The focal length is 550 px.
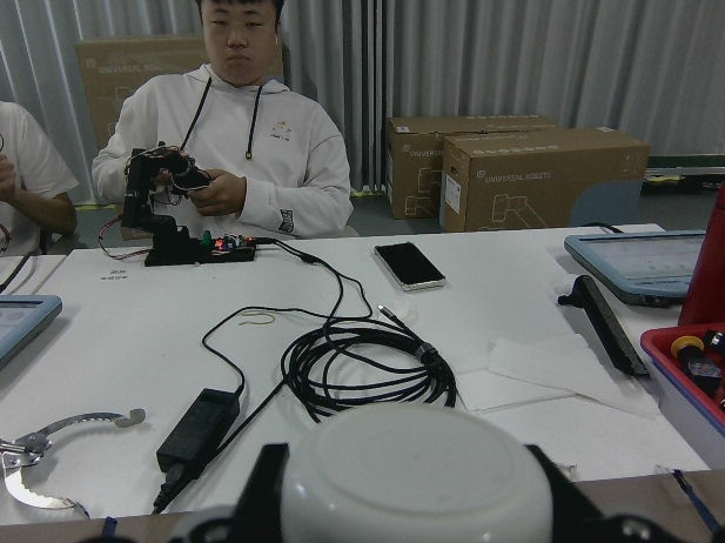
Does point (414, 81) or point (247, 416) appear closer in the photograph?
point (247, 416)

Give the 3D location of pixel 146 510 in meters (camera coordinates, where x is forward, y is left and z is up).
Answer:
(0.533, 0.212, -0.235)

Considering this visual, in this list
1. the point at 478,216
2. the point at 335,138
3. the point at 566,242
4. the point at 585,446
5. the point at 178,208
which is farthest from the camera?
the point at 478,216

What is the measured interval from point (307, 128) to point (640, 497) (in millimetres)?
1104

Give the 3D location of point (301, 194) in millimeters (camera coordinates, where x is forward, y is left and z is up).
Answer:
(1256, 140, 177)

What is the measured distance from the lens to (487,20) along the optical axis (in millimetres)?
3020

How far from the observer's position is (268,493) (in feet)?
0.410

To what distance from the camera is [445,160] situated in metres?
2.786

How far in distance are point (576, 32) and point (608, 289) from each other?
272.7 cm

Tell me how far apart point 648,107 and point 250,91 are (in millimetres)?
2891

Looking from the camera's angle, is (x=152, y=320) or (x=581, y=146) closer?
(x=152, y=320)

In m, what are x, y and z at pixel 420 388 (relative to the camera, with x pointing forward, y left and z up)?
(0.675, -0.071, -0.144)

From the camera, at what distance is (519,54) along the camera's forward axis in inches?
122.89

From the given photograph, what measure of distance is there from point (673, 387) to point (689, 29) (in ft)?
10.693

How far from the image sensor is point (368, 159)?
3302 mm

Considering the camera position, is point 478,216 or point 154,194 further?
point 478,216

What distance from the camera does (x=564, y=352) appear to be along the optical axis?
75.0cm

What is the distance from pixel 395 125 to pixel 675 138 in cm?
181.8

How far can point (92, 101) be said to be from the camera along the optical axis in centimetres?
251.2

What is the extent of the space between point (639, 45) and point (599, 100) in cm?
35.6

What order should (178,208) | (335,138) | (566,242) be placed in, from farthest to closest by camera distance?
(335,138), (178,208), (566,242)

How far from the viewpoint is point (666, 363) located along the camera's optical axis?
0.674 meters

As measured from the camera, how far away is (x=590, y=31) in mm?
3092
